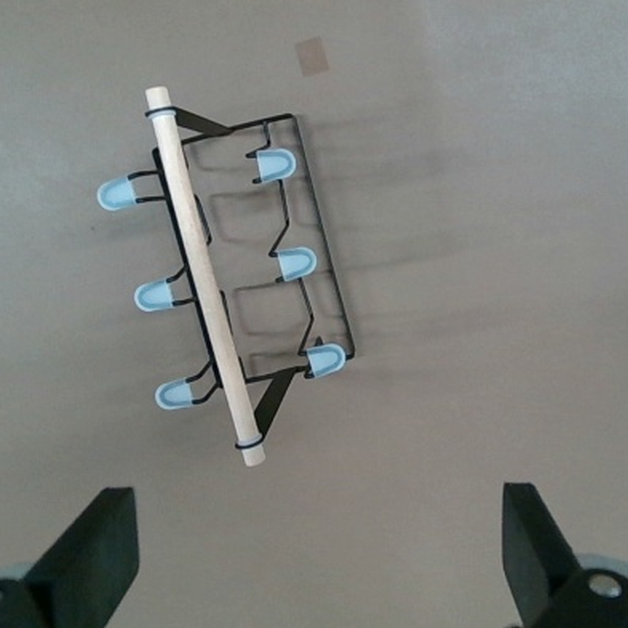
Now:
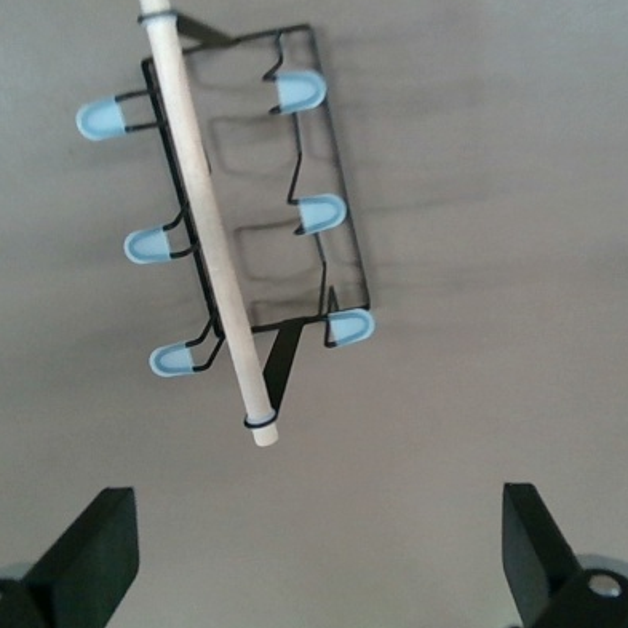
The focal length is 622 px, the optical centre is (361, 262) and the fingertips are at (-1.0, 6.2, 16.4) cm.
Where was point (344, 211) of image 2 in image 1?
[318, 262]
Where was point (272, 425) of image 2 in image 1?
[259, 446]
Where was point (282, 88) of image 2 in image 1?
[261, 162]
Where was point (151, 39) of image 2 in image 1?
[155, 129]
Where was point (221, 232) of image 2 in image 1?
[212, 279]
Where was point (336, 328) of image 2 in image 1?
[313, 361]
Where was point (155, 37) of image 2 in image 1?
[159, 127]
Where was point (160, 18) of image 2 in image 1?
[162, 112]
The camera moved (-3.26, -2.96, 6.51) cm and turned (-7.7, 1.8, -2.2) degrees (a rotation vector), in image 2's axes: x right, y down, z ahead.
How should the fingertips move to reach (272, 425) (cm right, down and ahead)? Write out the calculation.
Match in image 1: (259, 446)
Lens distortion: small
Without the rotation = (259, 446) rotated by (7.7, -1.8, 2.2) degrees = (237, 355)
Shift in y = 355 − 425 = -70 px
Pixels from centre = 355 − 262 = 93 px
Depth = (focal length × move down − pixels from centre × move ahead) ÷ shift = (622 × (-2.96) − 93 × 6.51) ÷ (-70) = (-1841.12 − 605.43) ÷ (-70) = -2446.55 ÷ (-70) = 35.0 cm
Right of the camera = (x − centre x) × depth ÷ focal length = (272 − 361) × 35.0 ÷ 622 = -5.0 cm
Down from the camera = (y − centre y) × depth ÷ focal length = (425 − 262) × 35.0 ÷ 622 = 9.2 cm
Offset = (right, down, depth) − fingertips = (-5.0, 9.2, 35.0) − (-1.0, 6.2, 16.4) = (-4.0, 3.0, 18.6) cm
Would closing now pinch that exact spot? no
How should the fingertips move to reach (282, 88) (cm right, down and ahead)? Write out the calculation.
Match in image 1: (261, 162)
Lens distortion: small
Without the rotation = (261, 162) rotated by (7.7, -1.8, 2.2) degrees = (243, 69)
Shift in x = 243 − 282 = -39 px
Pixels from centre = 243 − 361 = -118 px
Depth = (focal length × move right − pixels from centre × move ahead) ÷ shift = (622 × (-3.26) − (-118) × 6.51) ÷ (-39) = (-2027.72 − (-768.18)) ÷ (-39) = -1259.54 ÷ (-39) = 32.3 cm
Right of the camera = (x − centre x) × depth ÷ focal length = (282 − 361) × 32.3 ÷ 622 = -4.1 cm
Down from the camera = (y − centre y) × depth ÷ focal length = (88 − 262) × 32.3 ÷ 622 = -9.0 cm
Offset = (right, down, depth) − fingertips = (-4.1, -9.0, 32.3) − (-1.0, 6.2, 16.4) = (-3.1, -15.2, 15.9) cm
Would closing now pinch that exact spot? no
